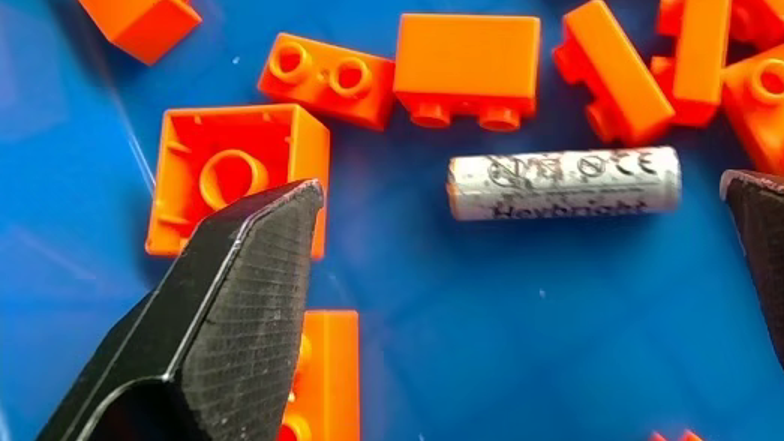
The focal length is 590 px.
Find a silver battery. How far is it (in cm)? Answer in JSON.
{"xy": [604, 182], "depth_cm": 12.0}
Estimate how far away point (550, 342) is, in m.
0.123
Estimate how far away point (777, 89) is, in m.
0.122
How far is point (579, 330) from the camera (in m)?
0.123
